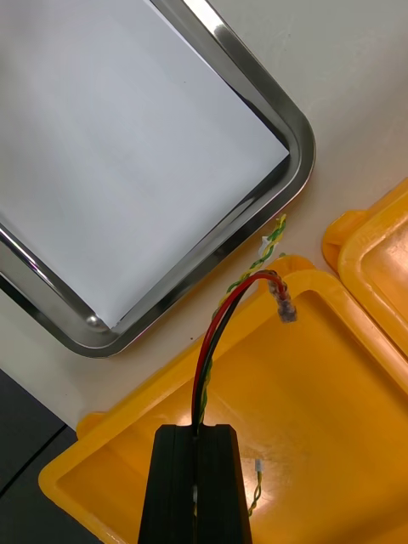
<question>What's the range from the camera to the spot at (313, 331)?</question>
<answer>29.6 centimeters</answer>
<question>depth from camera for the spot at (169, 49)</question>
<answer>23.8 centimeters</answer>
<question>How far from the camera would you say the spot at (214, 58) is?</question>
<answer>22.9 centimeters</answer>
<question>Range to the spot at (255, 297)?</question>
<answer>22.6 centimeters</answer>
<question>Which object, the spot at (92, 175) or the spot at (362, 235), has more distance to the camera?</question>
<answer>The spot at (92, 175)</answer>
